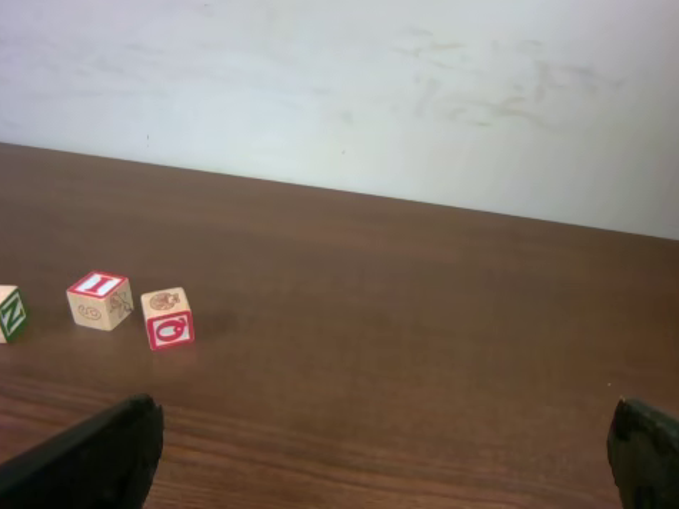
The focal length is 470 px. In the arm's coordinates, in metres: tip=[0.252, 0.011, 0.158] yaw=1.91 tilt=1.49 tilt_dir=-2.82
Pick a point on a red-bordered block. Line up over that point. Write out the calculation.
Red-bordered block: at (169, 328)
Spot straight below the gripper: below the image
Error right in the image ≈ -0.137 m
Error up in the image ≈ 0.196 m
Image right, in the arm's axes = (cos(yaw), sin(yaw)) = (cos(1.91), sin(1.91)) = (-0.333, 0.943)
Image up, in the arm's axes = (-sin(yaw), cos(yaw)) = (-0.943, -0.333)
Move = error right × image right + error up × image up = -0.137 × (-0.333, 0.943) + 0.196 × (-0.943, -0.333) = (-0.139, -0.194) m
New position = tip + move = (0.252, 0.011) + (-0.139, -0.194) = (0.113, -0.183) m
Distance to move = √((-0.139)² + (-0.194)²) = 0.239 m
Lined up before the move (within 0.02 m)? 0.239 ≥ 0.02, so no
